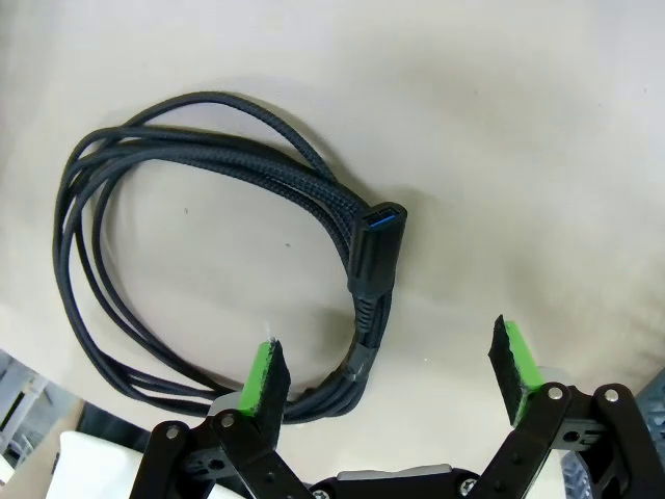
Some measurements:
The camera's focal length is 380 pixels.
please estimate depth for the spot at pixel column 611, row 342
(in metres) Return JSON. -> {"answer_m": 0.171}
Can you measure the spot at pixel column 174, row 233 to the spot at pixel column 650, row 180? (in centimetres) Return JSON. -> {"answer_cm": 21.7}
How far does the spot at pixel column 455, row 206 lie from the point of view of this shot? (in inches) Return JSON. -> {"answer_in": 5.5}
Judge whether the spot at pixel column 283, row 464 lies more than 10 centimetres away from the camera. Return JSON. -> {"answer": false}
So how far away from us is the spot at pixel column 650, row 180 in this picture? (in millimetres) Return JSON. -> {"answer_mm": 122}
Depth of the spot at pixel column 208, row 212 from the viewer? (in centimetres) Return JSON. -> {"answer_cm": 15.2}
